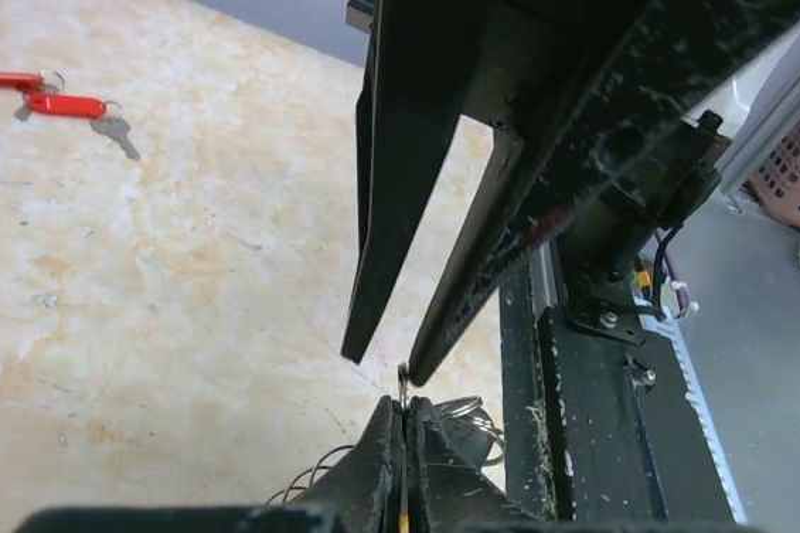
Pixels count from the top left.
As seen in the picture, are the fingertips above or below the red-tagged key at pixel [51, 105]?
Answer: Below.
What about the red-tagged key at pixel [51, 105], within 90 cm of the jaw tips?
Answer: Yes.
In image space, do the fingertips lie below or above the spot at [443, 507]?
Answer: Above.
